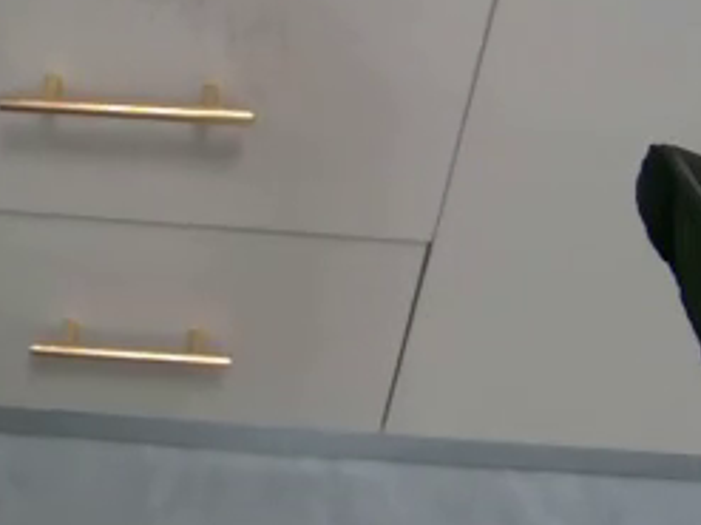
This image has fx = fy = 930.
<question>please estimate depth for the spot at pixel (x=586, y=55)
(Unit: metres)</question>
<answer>0.536</answer>
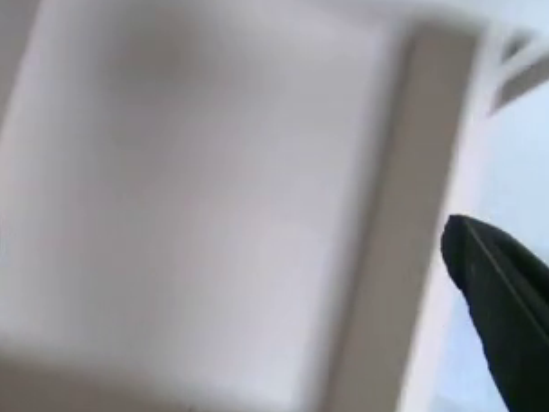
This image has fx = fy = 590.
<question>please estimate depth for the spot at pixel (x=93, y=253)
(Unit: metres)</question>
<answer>0.495</answer>
